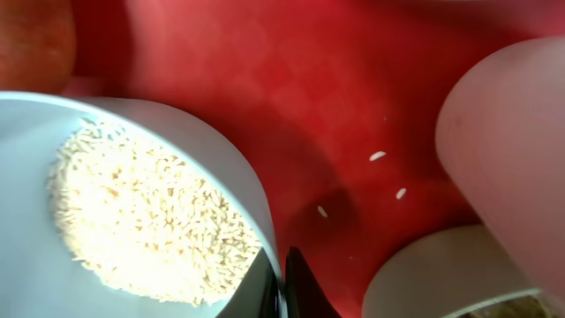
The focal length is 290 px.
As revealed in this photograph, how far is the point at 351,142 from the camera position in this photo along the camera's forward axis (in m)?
0.114

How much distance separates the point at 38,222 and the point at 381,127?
0.454ft

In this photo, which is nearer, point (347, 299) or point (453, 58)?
point (453, 58)

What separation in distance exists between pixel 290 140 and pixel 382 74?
42 mm

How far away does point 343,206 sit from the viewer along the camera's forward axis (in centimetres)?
12.7

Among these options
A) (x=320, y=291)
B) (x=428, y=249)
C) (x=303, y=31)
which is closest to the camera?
(x=320, y=291)

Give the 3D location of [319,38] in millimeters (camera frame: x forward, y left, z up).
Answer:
(99, -13, 42)

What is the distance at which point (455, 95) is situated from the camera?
9.8 centimetres

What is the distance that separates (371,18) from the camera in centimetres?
9.6

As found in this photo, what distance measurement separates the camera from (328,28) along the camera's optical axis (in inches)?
3.83

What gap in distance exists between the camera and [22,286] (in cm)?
11.2

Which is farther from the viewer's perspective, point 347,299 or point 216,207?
point 347,299

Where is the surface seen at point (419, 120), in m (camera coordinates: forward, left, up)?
(0.110, -0.053, 0.015)

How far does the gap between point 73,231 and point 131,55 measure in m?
0.075

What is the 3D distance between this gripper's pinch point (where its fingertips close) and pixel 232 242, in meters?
0.024

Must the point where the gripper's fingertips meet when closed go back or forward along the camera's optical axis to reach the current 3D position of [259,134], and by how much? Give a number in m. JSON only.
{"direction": "forward", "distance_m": 0.019}

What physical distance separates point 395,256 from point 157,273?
10.5 centimetres

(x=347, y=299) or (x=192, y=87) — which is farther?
(x=347, y=299)

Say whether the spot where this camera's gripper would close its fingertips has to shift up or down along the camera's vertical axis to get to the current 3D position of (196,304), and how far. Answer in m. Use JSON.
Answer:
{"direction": "down", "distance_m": 0.028}

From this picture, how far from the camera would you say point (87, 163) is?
0.105m

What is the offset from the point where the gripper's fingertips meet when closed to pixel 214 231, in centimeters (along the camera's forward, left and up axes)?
(1.4, 2.5, 0.6)

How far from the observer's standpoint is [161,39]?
0.100 meters

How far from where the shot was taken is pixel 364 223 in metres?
0.130

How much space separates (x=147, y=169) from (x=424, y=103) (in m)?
0.105

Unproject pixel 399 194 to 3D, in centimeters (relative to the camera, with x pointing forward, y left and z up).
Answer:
(12.3, -5.0, -1.5)

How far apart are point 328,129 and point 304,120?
1.0 cm

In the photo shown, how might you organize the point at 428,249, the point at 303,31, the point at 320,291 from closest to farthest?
the point at 320,291, the point at 303,31, the point at 428,249
